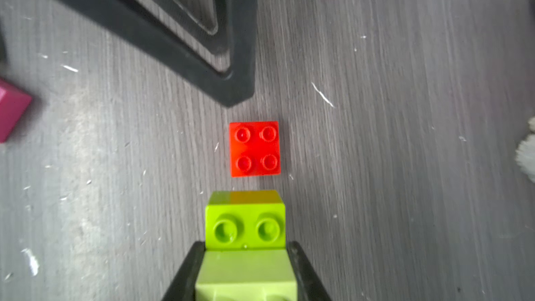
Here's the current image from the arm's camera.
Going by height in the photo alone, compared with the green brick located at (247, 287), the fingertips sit higher.
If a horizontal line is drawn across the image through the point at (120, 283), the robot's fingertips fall above it.
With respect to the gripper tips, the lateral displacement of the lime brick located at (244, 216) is 0.4 cm left.
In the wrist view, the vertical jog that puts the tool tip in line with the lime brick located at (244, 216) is 1.8 cm up.
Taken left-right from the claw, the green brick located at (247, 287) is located 0.3 cm left.
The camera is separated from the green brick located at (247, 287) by 7.1 cm.
